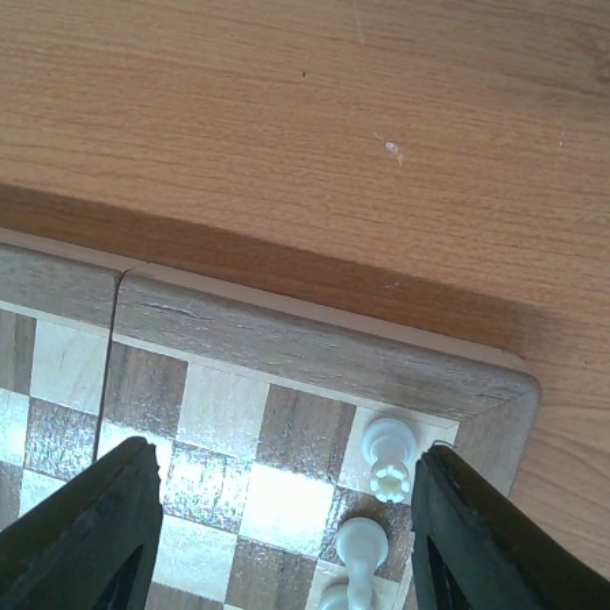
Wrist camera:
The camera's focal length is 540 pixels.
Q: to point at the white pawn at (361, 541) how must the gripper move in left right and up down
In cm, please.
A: right by 2.3 cm and down by 8.2 cm
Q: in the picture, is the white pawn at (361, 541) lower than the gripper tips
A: yes
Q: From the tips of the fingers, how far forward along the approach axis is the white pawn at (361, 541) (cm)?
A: about 5.0 cm
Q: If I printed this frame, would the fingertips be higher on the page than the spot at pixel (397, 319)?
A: no
